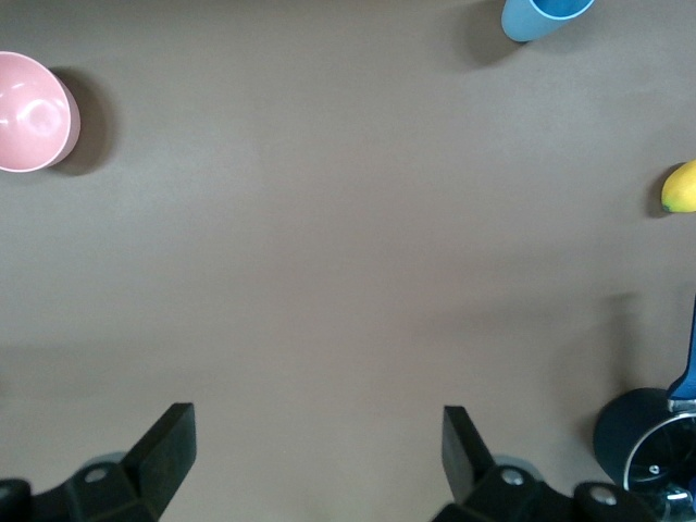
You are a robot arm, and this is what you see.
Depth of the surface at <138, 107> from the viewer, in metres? 0.543 metres.
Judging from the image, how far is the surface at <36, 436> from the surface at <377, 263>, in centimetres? 56.6 centimetres.
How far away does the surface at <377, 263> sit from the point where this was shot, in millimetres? 578 millimetres.
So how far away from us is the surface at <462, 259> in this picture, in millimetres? 577 millimetres.
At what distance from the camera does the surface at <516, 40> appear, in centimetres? 52.9 centimetres.
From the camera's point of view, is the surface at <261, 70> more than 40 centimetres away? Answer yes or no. Yes.
